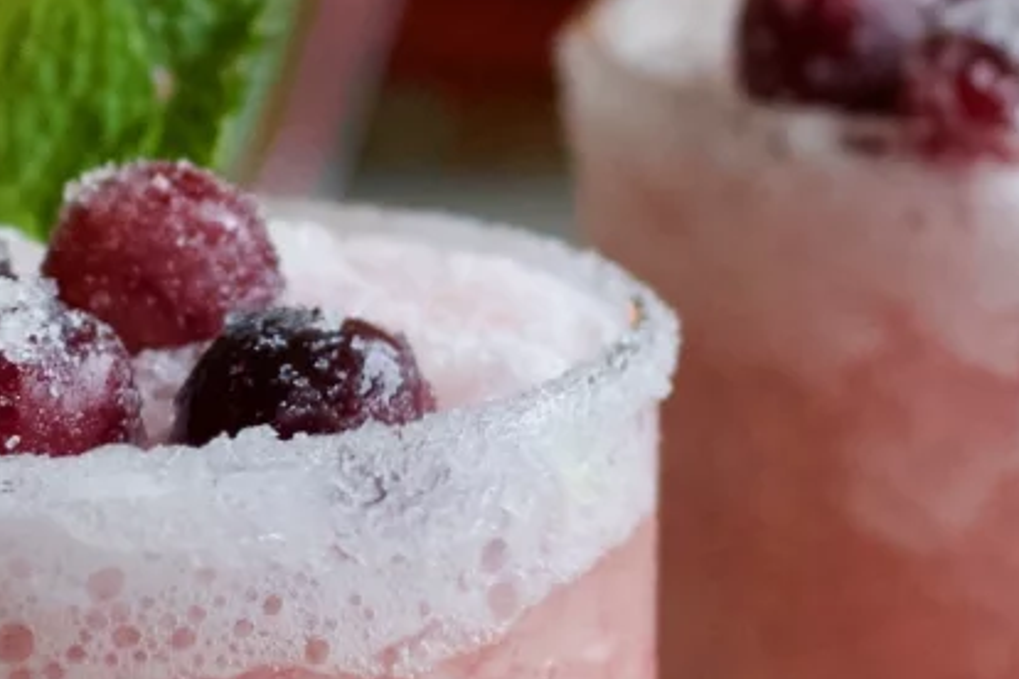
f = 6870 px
camera depth of the sugared rim at pixel (23,476):
43.9 centimeters
camera range to the sugared cranberry at pixel (301,377):
44.8 centimeters
the mint sprig at pixel (50,60) z-depth:
50.5 centimeters
point (867,446) observed depth:
53.2 centimeters
camera range to point (343,650):
44.7 centimeters
viewer distance to point (503,311):
48.2 centimeters
point (271,333) distance from lens:
45.0 centimeters
the sugared rim at pixel (23,476) / the mint sprig at pixel (50,60) distance:
7.4 centimeters
